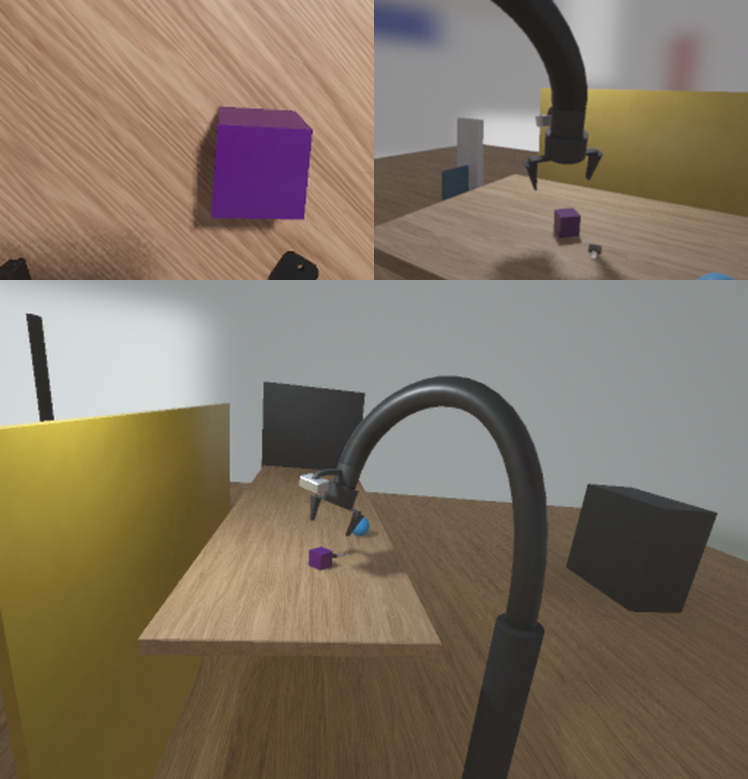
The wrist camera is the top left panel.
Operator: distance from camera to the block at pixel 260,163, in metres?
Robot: 0.17 m
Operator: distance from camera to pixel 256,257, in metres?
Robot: 0.22 m
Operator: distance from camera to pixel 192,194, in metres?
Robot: 0.22 m
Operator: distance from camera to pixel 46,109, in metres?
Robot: 0.21 m
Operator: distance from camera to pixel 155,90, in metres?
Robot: 0.20 m
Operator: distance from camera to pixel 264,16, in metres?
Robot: 0.19 m
